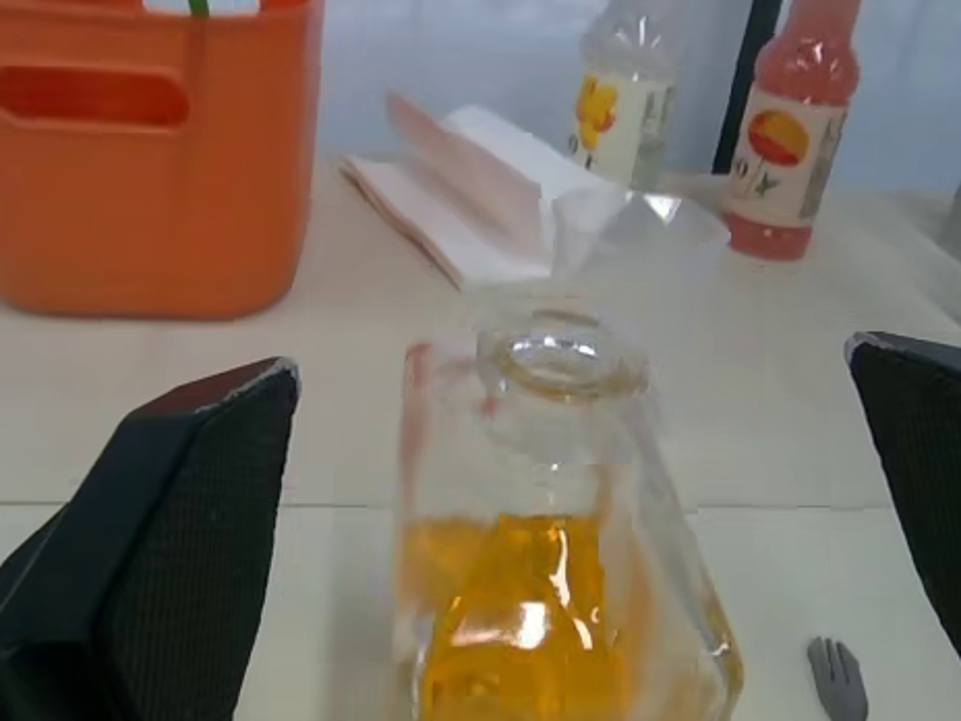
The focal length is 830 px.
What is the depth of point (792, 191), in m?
0.519
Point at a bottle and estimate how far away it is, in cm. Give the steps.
Position in the image: (804, 81)
Opposite edges: (754, 87), (847, 109)
Span in pixels = √((847 - 754)² + (109 - 87)²) = 96 px
True span ≈ 5.7 cm
Depth = focal length × true span / span in pixels = 830 × 5.7 / 96 = 49.3 cm
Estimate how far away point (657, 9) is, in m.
0.495
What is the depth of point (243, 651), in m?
0.079
